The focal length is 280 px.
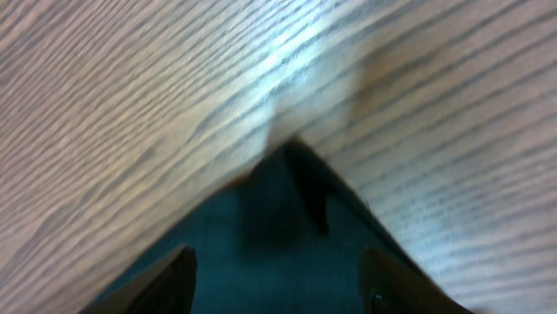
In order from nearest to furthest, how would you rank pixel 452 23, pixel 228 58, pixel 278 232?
pixel 452 23 → pixel 228 58 → pixel 278 232

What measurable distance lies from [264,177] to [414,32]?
97 mm

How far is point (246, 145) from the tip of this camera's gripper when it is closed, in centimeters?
7.1

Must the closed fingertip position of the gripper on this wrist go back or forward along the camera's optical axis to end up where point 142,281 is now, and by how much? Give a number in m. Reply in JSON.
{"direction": "back", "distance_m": 0.028}

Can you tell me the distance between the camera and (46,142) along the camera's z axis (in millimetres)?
181

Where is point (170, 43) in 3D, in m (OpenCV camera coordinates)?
(-0.053, -0.057, 0.142)

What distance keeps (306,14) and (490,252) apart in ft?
0.48

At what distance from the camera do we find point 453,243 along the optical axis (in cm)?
14.4

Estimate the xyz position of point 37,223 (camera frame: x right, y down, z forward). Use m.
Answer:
(-0.178, 0.051, 0.209)

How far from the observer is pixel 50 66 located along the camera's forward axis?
162 millimetres

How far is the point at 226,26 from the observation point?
13.3 cm

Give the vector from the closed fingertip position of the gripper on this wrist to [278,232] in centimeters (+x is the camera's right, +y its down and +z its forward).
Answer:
(0.2, 0.9, 6.8)

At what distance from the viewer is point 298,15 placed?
125 millimetres

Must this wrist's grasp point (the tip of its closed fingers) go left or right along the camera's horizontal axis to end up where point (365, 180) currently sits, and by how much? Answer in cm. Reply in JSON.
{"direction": "right", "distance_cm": 4.5}

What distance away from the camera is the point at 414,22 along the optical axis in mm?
116

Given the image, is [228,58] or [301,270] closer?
[228,58]

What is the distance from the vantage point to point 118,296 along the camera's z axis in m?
0.06

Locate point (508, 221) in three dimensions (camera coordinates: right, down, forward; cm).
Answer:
(11.2, 3.2, 13.5)

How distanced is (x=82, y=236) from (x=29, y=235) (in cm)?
5.1

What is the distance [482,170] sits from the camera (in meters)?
0.13

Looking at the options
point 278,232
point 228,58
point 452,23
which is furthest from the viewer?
point 278,232

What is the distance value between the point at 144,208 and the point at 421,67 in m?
0.17

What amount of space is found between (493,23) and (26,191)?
290 mm

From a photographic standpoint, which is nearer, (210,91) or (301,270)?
(210,91)

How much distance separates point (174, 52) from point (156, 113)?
35 millimetres

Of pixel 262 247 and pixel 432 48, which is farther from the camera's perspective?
pixel 262 247

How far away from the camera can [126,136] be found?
166 mm
